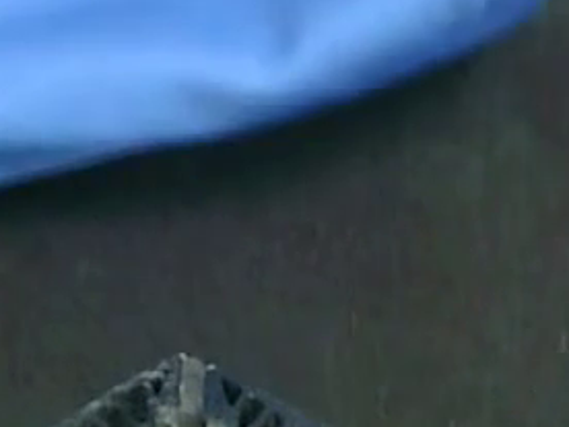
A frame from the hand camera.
Relative to the camera, pixel (x=506, y=246) sits at a depth of 8.0 inches.
The distance between the lens and pixel (x=403, y=345) is 8.1 inches.
Pixel (x=429, y=38) has a depth from the camera of 7.4 inches.
